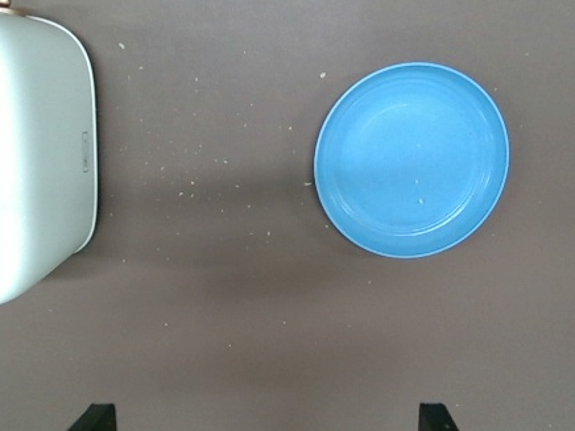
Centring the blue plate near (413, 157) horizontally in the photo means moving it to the left.
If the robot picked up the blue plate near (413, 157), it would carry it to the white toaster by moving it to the left in the frame.
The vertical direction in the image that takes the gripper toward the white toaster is up.
